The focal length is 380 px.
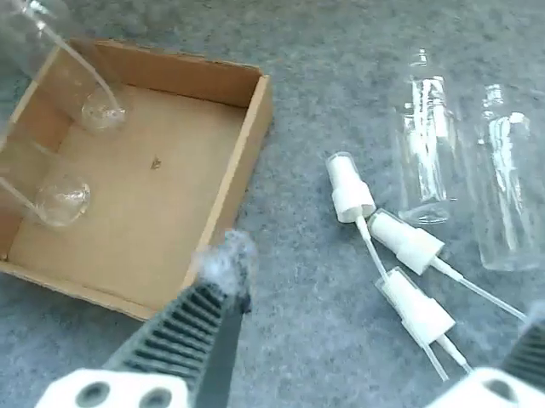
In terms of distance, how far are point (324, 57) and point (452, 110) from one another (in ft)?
0.324

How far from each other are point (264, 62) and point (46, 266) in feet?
0.687

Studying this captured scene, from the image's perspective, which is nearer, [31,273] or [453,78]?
[31,273]

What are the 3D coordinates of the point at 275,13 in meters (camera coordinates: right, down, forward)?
(0.003, -0.152, 0.308)

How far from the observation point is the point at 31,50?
0.689 ft

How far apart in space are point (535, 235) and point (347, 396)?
14.2 cm

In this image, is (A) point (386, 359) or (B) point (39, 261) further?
(B) point (39, 261)

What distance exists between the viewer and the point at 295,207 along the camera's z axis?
24.9 cm

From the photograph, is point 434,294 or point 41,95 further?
point 41,95

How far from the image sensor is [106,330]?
0.778 ft

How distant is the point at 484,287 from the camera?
0.719 ft

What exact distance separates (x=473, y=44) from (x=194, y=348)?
286 mm

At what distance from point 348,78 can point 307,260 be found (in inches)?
5.38

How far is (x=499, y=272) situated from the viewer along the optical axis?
22.1 centimetres

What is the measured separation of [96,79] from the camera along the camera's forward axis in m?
0.248

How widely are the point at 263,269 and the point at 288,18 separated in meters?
0.200

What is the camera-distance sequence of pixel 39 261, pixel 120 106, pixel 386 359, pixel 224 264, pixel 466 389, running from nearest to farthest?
pixel 466 389
pixel 224 264
pixel 386 359
pixel 39 261
pixel 120 106

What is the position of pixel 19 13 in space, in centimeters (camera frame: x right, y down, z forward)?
(-12.8, -9.6, 19.3)

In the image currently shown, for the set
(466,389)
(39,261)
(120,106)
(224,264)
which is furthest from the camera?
(120,106)

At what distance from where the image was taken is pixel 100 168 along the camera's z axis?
10.84 inches

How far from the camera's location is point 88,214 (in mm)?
264

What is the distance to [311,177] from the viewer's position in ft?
0.838

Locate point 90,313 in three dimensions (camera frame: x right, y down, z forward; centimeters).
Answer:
(-11.4, 6.9, 24.2)
